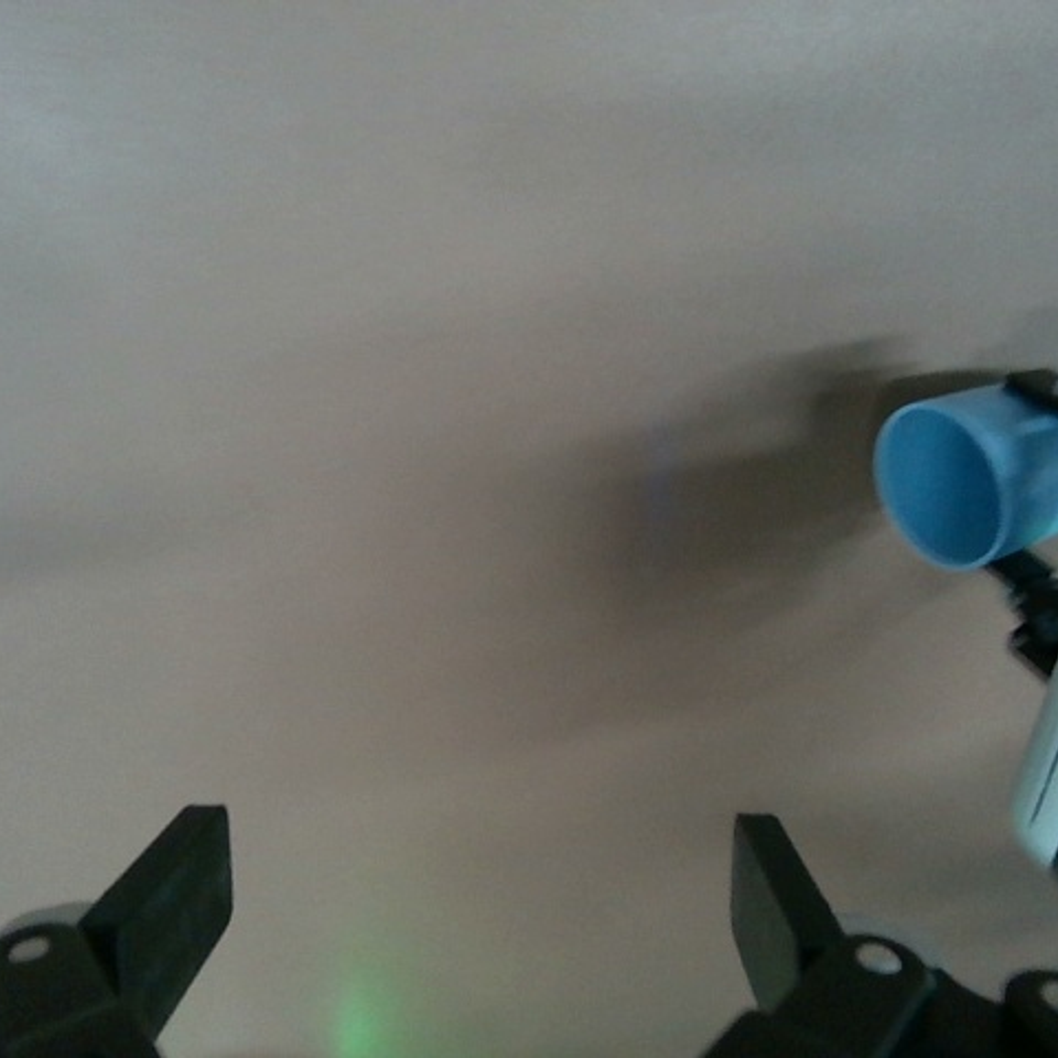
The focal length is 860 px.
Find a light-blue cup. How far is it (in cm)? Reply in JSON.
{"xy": [966, 490], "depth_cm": 39.8}
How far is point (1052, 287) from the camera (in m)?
0.41
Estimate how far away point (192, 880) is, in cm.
13.5
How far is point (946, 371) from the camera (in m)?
0.42
